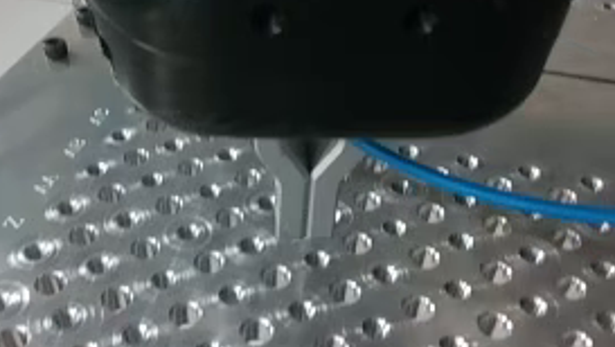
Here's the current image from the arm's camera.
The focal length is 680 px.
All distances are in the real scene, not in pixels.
Operator: What distance is there between pixel (399, 230) and pixel (203, 248)?
Robot: 61 mm
Operator: pixel (555, 332) or pixel (399, 230) nearer to camera
Robot: pixel (555, 332)
Operator: Pixel (203, 248) — depth?
Robot: 202 mm
Operator: Find the depth of pixel (3, 327).
Robot: 174 mm
